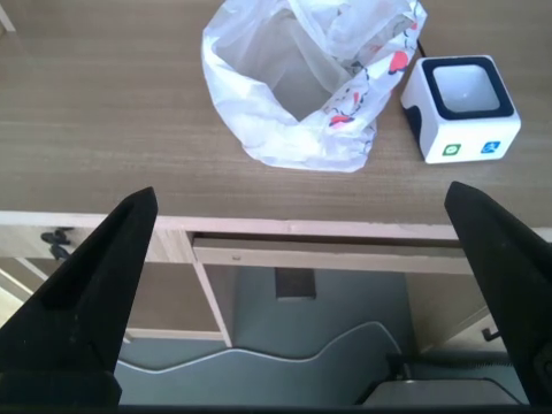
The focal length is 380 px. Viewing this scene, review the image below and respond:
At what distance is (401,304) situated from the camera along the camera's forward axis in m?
1.068

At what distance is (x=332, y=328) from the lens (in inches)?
40.40

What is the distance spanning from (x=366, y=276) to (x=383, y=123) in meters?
0.718

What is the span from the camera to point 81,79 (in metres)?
0.509

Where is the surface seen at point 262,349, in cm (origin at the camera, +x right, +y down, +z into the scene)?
(-3.4, 37.6, 99.1)

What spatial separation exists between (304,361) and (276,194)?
2.317ft

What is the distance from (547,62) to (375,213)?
0.394 meters

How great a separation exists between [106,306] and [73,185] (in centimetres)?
37.1

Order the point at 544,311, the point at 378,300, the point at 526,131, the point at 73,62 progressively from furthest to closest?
the point at 378,300 > the point at 73,62 > the point at 526,131 > the point at 544,311

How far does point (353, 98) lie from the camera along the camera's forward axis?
40.3 centimetres

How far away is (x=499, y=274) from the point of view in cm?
9.9

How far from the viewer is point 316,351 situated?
0.992 m

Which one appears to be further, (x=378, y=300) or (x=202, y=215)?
(x=378, y=300)

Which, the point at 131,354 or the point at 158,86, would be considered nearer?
the point at 158,86

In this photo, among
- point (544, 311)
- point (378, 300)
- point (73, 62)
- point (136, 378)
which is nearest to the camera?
point (544, 311)

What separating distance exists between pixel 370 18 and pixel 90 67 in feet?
1.272

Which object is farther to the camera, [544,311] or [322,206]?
[322,206]

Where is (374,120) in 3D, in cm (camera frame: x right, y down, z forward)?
(11.2, -9.7, 43.5)

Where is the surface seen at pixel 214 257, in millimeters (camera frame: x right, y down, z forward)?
(-82, 68, 505)

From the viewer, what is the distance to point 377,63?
1.408 ft

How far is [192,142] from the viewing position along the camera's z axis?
1.474 feet

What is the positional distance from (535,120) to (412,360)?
70.3 cm

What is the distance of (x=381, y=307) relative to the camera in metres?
1.060
